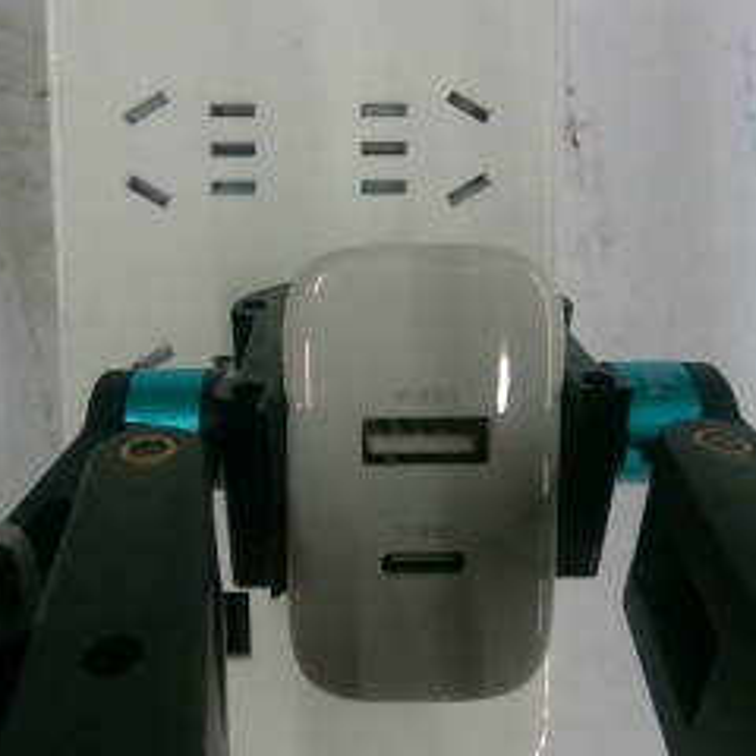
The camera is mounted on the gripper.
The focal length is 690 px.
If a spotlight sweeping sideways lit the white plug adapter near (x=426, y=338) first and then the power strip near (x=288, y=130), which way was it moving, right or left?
Left
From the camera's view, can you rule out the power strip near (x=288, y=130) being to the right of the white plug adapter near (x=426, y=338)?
Yes
